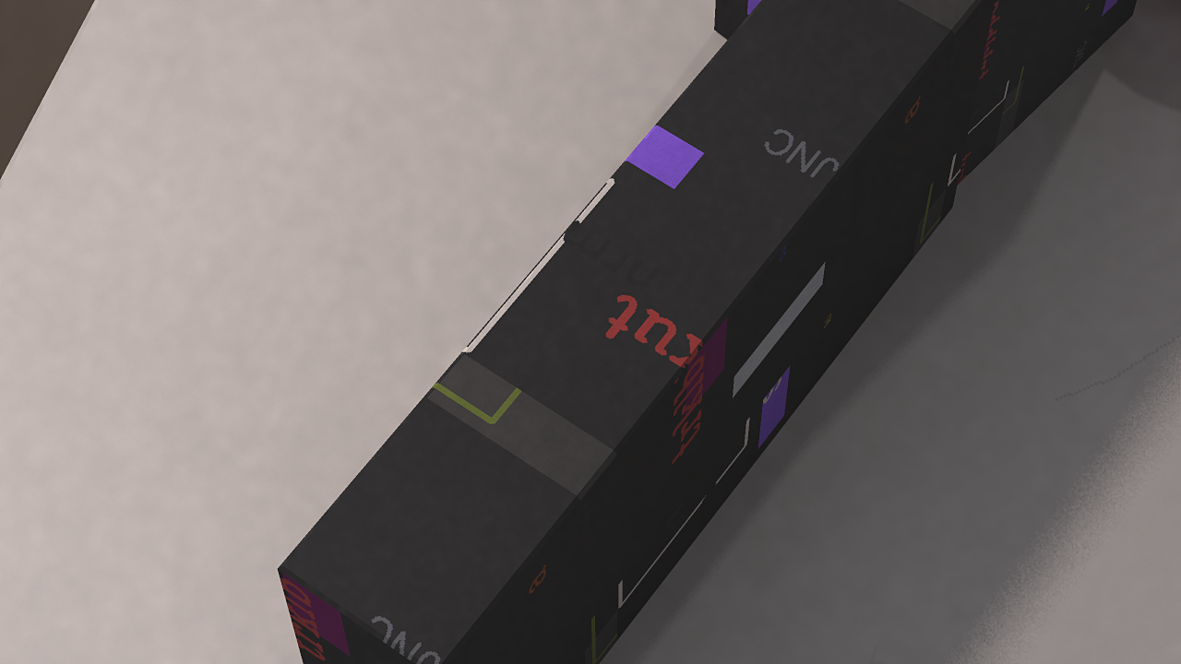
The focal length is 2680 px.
**Question:** Can you tell how far the surface at (42,433) is from the camera? Report lengths in centimeters.
**Answer:** Estimated at 59.7 cm.

**Question:** How far is the surface at (1034,88) from me, looking through this camera? Report lengths in centimeters.
**Answer:** The depth is 62.4 cm.

**Question:** Is the surface at (559,64) farther from the camera than the surface at (625,582)? Return a boolean.
**Answer:** True

**Question:** What distance is the surface at (398,405) from the camera at? Report lengths in centimeters.
**Answer:** Depth: 59.9 cm.

